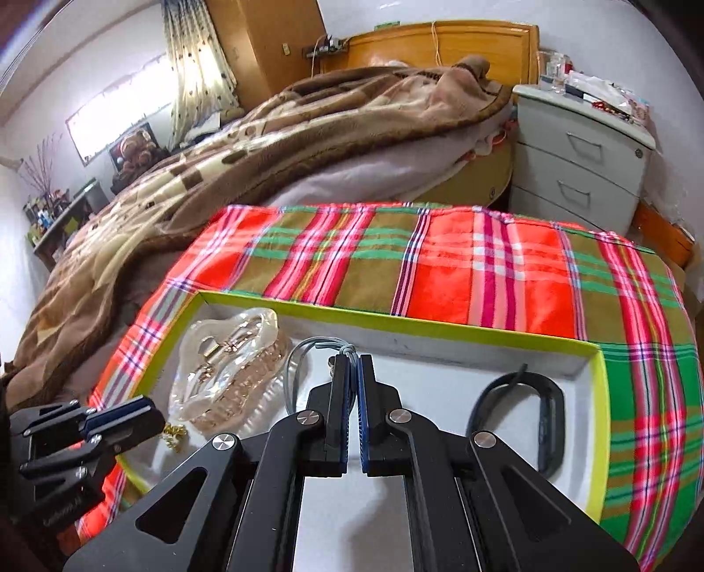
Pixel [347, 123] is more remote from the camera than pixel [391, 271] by 251 mm.
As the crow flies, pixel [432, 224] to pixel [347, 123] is 357 mm.
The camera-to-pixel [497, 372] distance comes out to 133 mm.
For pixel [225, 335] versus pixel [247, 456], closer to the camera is pixel [247, 456].
